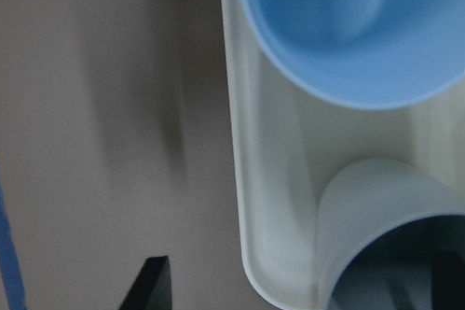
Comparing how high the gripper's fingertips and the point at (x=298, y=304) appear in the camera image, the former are higher.
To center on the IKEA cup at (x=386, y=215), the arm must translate right.
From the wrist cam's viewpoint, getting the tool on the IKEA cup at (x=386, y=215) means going up.
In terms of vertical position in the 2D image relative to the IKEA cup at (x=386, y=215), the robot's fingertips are further down.
